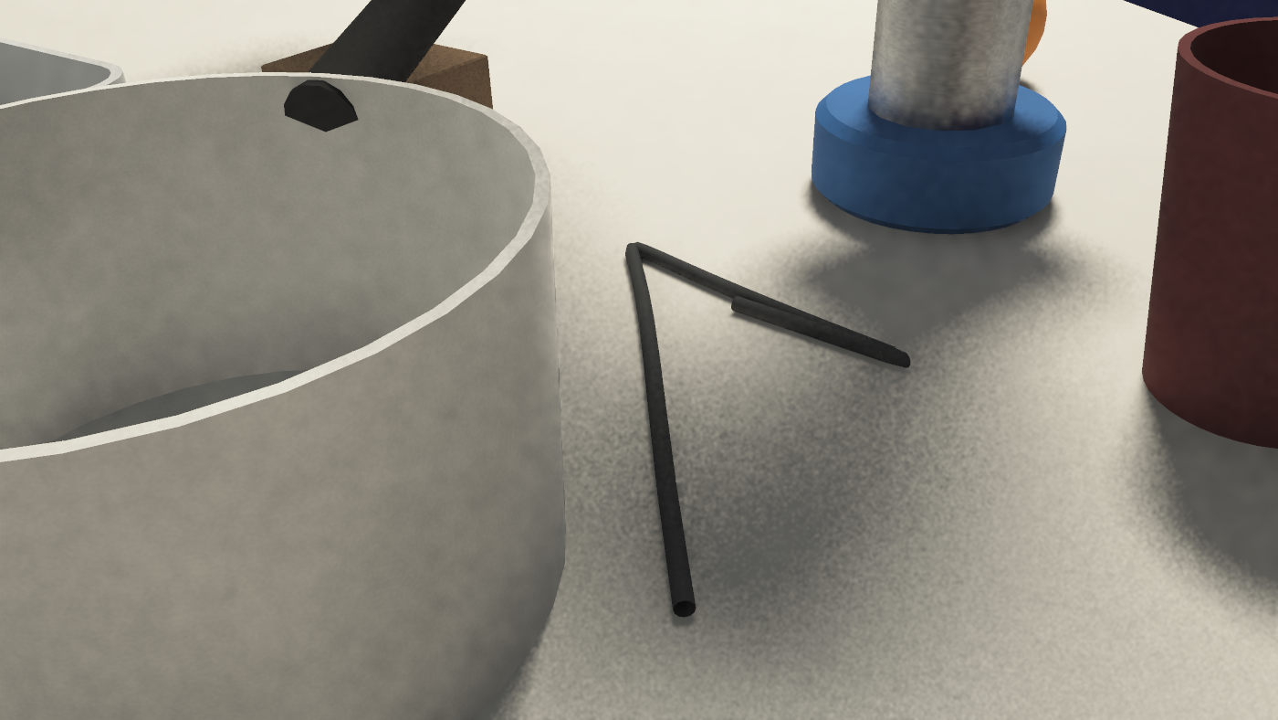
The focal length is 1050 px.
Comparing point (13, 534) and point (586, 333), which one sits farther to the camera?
point (586, 333)

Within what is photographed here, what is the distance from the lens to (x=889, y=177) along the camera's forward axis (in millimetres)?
395

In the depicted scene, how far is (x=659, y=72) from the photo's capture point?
578 mm

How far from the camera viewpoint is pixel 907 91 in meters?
0.397

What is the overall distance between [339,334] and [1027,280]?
23.4 cm

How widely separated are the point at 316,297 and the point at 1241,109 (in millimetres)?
249

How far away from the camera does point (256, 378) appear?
322 millimetres

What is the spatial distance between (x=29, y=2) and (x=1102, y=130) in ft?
2.334

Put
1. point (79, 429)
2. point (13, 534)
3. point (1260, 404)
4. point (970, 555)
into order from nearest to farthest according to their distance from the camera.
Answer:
point (13, 534) < point (970, 555) < point (1260, 404) < point (79, 429)

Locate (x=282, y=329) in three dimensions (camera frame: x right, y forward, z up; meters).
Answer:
(-0.107, 0.318, 0.009)

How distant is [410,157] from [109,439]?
0.150 m

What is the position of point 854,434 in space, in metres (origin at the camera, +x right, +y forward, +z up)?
(0.061, 0.298, -0.021)

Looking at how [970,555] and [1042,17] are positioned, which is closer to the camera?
[970,555]

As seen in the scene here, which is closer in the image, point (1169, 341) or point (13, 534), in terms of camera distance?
point (13, 534)

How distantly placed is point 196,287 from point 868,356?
203 millimetres

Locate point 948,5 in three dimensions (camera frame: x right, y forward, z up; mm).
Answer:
(110, 375, 126)

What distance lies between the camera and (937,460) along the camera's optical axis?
28.7 cm

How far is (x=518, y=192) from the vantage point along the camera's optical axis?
0.243 meters

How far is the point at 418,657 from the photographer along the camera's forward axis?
19.7cm

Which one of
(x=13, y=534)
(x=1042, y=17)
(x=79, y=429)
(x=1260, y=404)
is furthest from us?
(x=1042, y=17)

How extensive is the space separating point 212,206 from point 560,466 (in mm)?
132

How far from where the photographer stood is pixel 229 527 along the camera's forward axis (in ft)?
0.518

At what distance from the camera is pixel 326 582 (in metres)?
0.173
